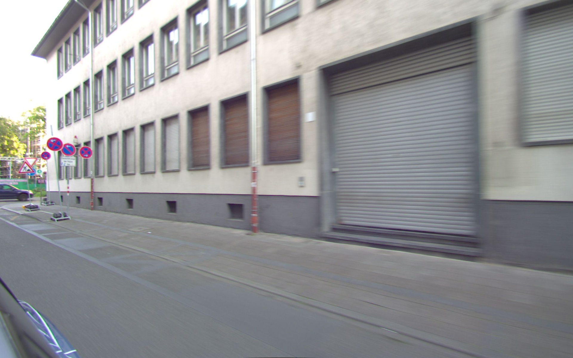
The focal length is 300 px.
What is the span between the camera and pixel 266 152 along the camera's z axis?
8.00m

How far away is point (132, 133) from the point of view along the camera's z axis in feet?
44.1

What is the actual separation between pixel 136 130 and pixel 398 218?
11.4 metres

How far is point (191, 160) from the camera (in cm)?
1034

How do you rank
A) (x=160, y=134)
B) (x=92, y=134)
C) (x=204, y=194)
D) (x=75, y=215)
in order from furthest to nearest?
(x=92, y=134)
(x=75, y=215)
(x=160, y=134)
(x=204, y=194)

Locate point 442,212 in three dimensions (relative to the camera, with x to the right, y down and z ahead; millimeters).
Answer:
(2970, 617, 5505)

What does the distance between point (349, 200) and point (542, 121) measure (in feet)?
11.7

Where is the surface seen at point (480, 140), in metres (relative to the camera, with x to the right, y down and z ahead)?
(3.41, -0.63, 5.12)

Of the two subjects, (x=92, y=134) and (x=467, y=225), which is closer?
(x=467, y=225)

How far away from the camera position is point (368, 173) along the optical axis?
6.41 meters

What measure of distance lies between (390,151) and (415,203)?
113 cm

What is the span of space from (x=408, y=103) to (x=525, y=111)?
1893 mm

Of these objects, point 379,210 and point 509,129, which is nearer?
point 509,129

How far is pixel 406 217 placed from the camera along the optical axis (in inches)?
232

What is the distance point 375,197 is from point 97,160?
15.7 meters

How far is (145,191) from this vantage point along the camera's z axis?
12.3m

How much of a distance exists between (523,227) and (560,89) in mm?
2014

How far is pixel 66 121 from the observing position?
19.8 metres

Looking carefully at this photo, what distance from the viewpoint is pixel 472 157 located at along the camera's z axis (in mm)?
5188

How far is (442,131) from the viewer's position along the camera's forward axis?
553 cm

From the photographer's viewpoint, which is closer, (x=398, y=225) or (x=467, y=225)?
(x=467, y=225)

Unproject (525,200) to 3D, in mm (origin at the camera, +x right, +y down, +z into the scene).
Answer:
(3604, 331, 4411)

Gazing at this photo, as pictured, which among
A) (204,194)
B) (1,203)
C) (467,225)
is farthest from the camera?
(1,203)
